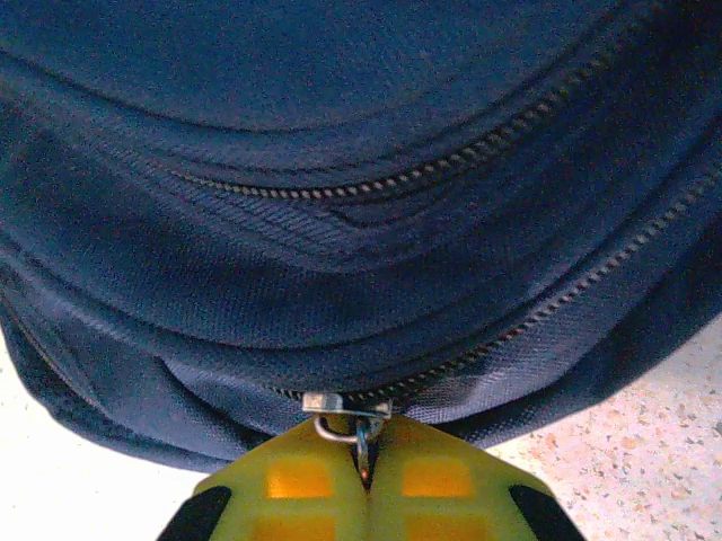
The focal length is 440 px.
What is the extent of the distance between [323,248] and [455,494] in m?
0.04

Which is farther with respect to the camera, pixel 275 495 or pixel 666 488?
pixel 666 488

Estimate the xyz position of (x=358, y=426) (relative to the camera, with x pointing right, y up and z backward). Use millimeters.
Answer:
(-1, -27, -79)

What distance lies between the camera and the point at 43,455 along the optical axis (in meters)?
0.23

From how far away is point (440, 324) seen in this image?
0.253ft

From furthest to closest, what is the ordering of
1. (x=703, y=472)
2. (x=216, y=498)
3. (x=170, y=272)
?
(x=703, y=472) → (x=170, y=272) → (x=216, y=498)

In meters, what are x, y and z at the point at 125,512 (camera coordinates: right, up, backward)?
(-0.114, -0.114, -0.209)

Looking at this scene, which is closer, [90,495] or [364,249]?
[364,249]

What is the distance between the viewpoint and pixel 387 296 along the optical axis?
79 mm

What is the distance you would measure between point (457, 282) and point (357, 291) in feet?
0.06

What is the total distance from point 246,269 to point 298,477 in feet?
0.12

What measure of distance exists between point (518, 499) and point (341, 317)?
0.04m

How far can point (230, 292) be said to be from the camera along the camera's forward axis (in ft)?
0.27

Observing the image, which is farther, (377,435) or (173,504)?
(173,504)

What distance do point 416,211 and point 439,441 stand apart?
0.132 feet

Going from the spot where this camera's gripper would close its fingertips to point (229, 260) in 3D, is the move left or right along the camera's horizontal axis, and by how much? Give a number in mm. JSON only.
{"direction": "left", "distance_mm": 27}

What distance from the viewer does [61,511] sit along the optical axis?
222 mm

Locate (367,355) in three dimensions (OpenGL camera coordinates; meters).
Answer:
(0.001, -0.014, -0.077)

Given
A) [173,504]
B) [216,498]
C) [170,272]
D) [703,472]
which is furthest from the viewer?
[173,504]

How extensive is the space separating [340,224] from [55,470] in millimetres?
243

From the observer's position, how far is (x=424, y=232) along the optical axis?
0.255 ft

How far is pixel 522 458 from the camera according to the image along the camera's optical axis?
0.16 m

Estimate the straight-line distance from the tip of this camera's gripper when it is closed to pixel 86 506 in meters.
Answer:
0.20

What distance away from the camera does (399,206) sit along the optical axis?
0.08m

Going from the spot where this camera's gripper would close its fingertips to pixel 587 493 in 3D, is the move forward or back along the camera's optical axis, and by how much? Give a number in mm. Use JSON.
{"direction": "forward", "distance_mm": 56}

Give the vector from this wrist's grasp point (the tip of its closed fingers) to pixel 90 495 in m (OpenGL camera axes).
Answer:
(-0.137, -0.075, -0.125)

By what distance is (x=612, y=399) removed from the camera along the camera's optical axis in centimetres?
14.9
